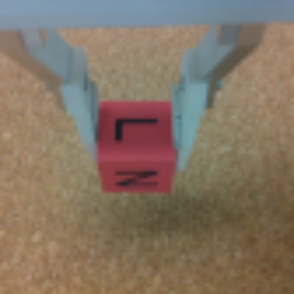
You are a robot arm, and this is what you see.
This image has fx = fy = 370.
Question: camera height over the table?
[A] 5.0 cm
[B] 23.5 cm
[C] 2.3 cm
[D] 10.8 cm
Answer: B

